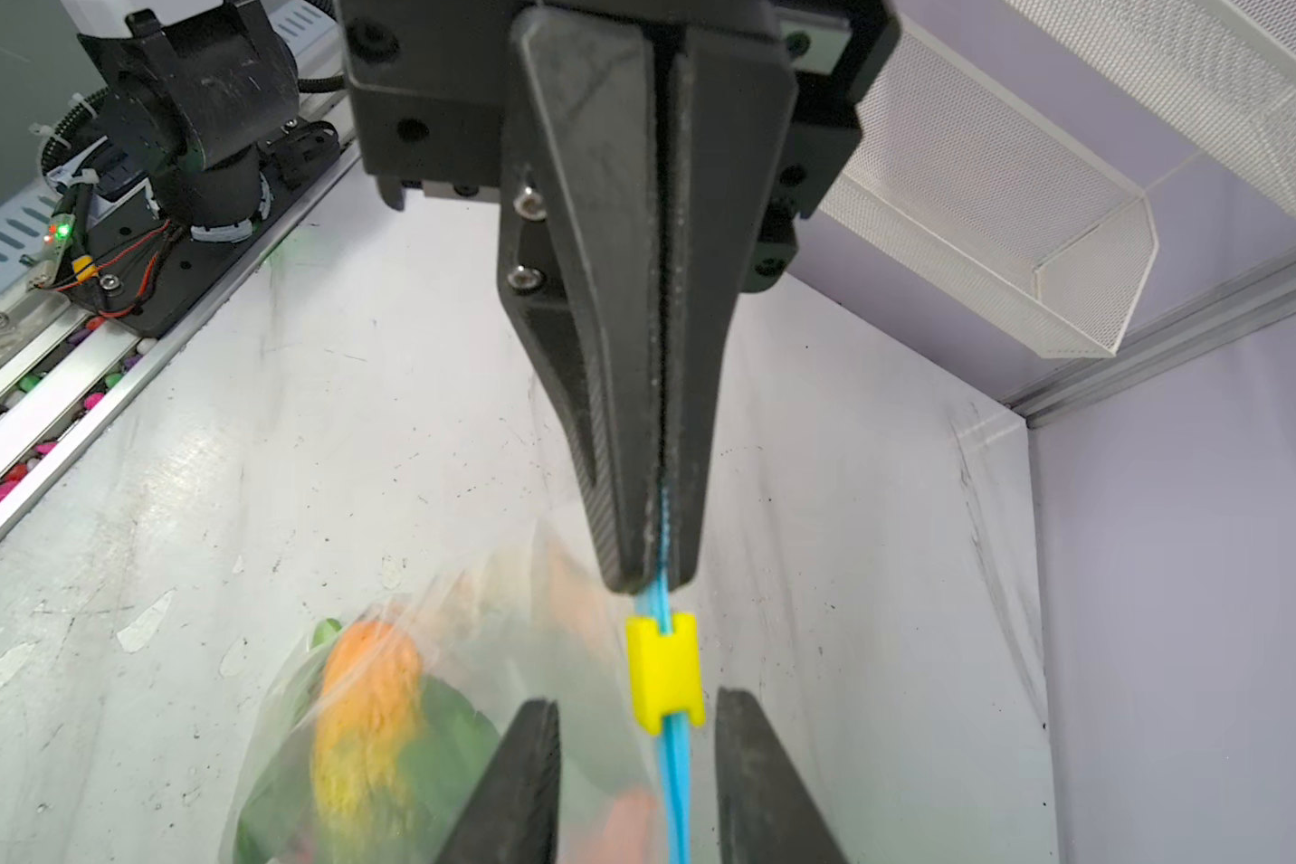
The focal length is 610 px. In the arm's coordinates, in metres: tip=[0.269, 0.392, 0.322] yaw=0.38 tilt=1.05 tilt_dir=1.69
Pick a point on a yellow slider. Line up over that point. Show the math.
Yellow slider: pixel (662, 672)
Going straight down, the gripper lands at: (625, 723)
Error right in the picture ≈ 0.000 m
Error up in the picture ≈ 0.006 m
Picture right, in the arm's axes = (cos(yaw), sin(yaw)) = (cos(0.38), sin(0.38)) = (0.929, 0.371)
Picture up, in the arm's axes = (-sin(yaw), cos(yaw)) = (-0.371, 0.929)
Move = error right * picture right + error up * picture up = 0.000 * (0.929, 0.371) + 0.006 * (-0.371, 0.929) = (-0.002, 0.006) m
Goal = tip + move = (0.269, 0.392) + (-0.002, 0.006) = (0.267, 0.398) m
Distance to move = sqrt((-0.002)^2 + 0.006^2) = 0.006 m
Lined up before moving (within 0.02 m)? 0.006 < 0.02, so yes
